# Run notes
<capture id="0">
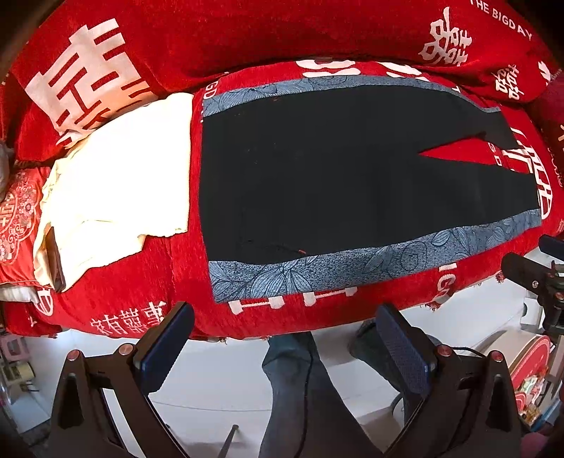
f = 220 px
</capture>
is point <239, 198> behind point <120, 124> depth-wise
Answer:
no
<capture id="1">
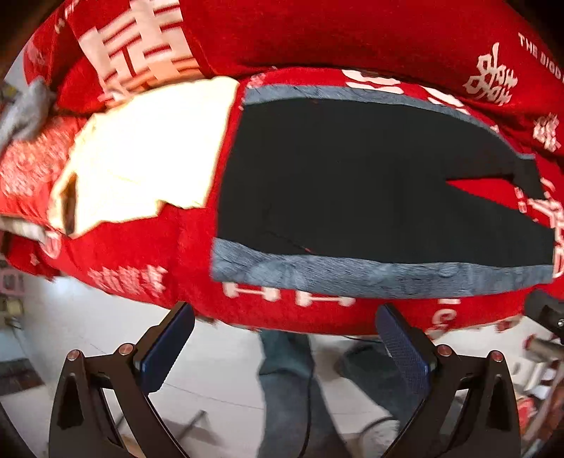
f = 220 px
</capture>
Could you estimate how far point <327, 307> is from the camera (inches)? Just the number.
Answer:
11.1
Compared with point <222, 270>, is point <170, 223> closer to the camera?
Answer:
no
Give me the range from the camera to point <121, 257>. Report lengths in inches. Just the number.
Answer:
14.4
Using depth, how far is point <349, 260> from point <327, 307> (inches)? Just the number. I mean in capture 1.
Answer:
2.8
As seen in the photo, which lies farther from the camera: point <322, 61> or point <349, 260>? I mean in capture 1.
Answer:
point <322, 61>
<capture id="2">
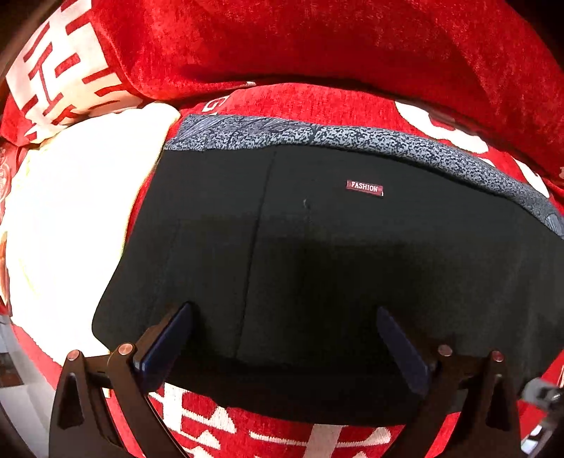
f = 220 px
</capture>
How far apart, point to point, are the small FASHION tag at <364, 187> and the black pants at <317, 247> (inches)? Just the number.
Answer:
1.6
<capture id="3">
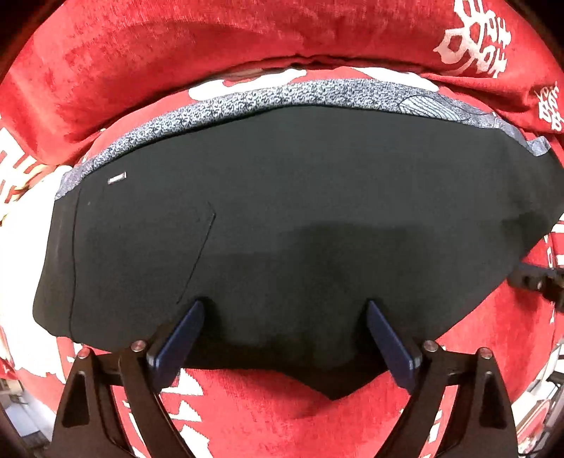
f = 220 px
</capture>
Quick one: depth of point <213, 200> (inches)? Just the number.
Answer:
4.9
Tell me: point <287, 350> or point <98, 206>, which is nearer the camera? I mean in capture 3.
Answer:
point <287, 350>
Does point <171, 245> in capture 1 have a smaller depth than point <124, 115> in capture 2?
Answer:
no
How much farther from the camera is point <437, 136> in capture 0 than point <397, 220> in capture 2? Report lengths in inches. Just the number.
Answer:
7.4
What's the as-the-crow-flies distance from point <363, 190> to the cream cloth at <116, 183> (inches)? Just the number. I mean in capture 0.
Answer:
17.5
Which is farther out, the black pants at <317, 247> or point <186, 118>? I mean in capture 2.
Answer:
point <186, 118>
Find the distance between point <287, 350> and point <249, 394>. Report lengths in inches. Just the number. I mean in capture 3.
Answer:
1.7
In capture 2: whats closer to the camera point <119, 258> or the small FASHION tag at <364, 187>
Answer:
small FASHION tag at <364, 187>
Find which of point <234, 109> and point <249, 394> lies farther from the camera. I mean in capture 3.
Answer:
point <234, 109>
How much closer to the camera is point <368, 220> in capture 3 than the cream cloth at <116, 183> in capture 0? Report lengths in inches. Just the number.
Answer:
8.1
